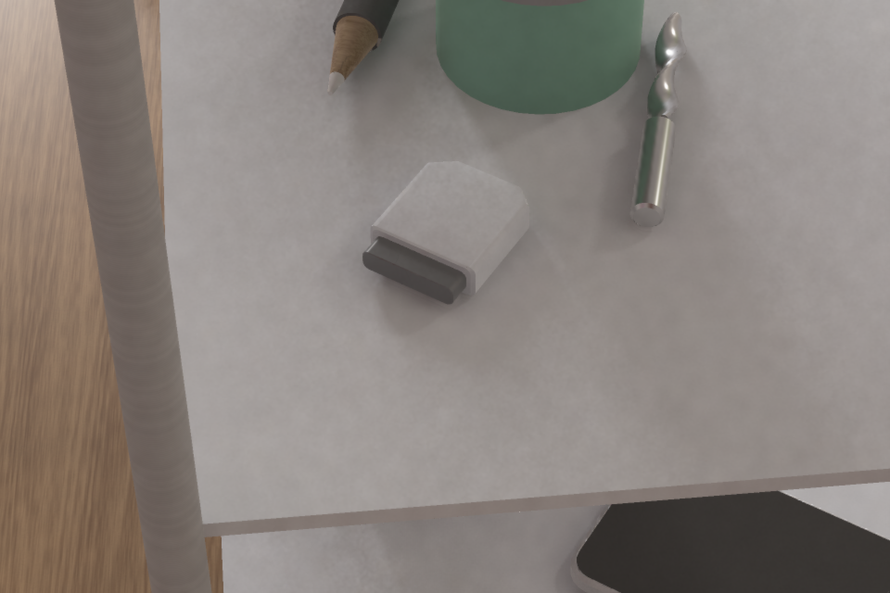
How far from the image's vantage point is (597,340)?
0.60 m

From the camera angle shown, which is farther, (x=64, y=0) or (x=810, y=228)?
(x=810, y=228)

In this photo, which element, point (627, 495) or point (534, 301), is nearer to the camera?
point (627, 495)

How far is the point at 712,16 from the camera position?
68.5 centimetres

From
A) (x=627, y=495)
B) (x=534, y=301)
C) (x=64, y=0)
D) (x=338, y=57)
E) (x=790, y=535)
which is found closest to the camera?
(x=64, y=0)

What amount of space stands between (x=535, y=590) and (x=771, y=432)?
0.908 ft

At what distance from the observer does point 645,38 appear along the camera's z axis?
2.224 ft

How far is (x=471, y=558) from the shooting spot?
0.85 meters

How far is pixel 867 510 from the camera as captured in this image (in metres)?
0.86

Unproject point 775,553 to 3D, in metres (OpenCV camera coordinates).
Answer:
(0.120, 0.094, 0.840)

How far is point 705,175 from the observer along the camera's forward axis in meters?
0.64

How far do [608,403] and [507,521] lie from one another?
0.28m

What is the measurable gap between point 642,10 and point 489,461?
0.16m

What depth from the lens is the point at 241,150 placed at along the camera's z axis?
64.6 centimetres

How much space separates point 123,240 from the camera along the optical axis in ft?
1.55

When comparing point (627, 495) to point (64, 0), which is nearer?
point (64, 0)

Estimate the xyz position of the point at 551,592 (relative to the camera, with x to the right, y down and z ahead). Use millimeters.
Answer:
(39, 108, 838)

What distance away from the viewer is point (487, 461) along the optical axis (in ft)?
1.87

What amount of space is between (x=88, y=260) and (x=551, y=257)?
0.39m

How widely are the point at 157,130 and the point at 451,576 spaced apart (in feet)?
0.91

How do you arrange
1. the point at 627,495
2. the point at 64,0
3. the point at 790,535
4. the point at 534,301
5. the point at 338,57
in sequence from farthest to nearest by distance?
the point at 790,535 > the point at 338,57 > the point at 534,301 > the point at 627,495 > the point at 64,0

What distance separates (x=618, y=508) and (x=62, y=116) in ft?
1.07

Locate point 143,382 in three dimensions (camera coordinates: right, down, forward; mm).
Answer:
(-66, 19, 506)
